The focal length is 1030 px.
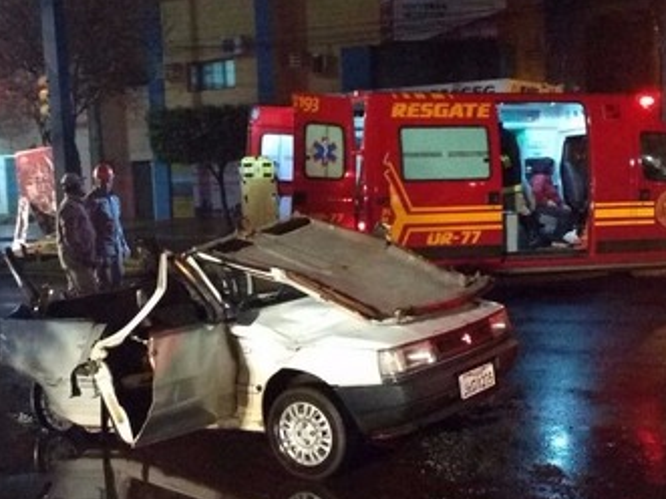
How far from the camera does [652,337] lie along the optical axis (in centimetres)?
1004

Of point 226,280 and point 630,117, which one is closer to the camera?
point 226,280

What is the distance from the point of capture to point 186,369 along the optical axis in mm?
6081

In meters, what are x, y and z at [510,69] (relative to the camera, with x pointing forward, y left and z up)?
(33.47, -5.68, 5.78)

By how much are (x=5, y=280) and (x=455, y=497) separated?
45.2 feet

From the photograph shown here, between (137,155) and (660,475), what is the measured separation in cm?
3224

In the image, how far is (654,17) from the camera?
21.4 metres

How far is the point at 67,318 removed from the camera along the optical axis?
6.87m

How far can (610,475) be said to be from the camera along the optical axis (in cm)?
594

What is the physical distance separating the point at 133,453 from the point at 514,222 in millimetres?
7377

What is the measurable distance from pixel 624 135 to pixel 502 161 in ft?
4.91

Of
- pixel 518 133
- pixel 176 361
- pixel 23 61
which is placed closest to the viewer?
pixel 176 361

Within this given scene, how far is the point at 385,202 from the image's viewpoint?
1207 centimetres

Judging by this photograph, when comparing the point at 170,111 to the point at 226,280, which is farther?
the point at 170,111

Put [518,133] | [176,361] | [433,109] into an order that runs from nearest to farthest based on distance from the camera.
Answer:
[176,361], [433,109], [518,133]

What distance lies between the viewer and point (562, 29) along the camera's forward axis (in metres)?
35.0

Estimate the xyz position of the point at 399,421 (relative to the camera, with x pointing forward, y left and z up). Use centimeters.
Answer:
(581, -37, -97)

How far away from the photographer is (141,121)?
3629 cm

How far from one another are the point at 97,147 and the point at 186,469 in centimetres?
2991

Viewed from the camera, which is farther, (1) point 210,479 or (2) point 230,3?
(2) point 230,3

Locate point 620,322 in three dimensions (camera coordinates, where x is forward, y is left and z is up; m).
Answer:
(10.92, -3.02, -0.77)

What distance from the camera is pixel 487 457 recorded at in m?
6.37

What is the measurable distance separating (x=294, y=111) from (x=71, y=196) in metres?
3.04
